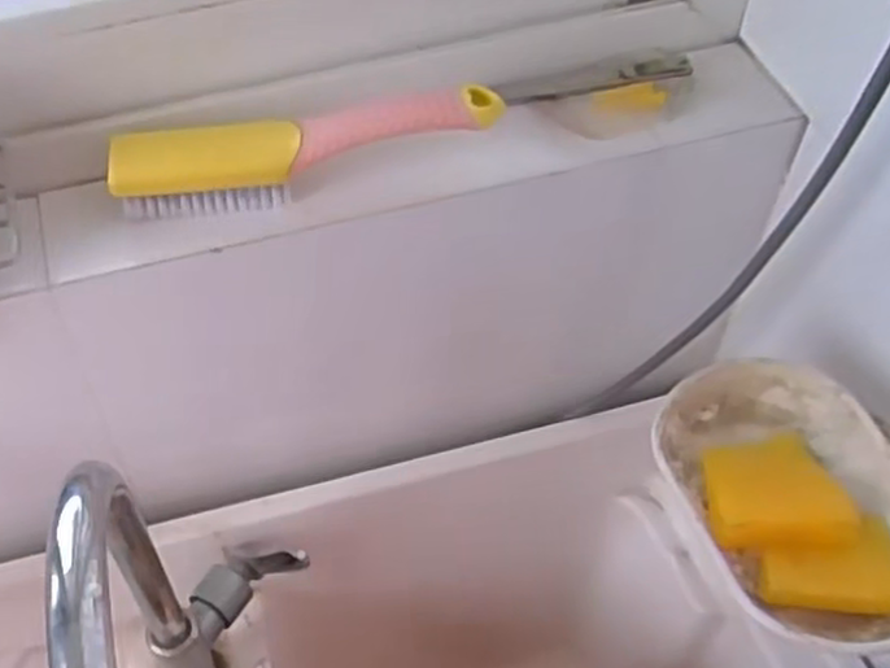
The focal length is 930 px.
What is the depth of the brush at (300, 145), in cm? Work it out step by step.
Edges: (106, 172), (502, 116)
Real size across the view ≈ 18.5 cm
Size in pixels = √((502 − 106)² + (172 − 116)²) = 400 px
Depth = focal length × real size / size in pixels = 930 × 18.5 / 400 = 43.0 cm
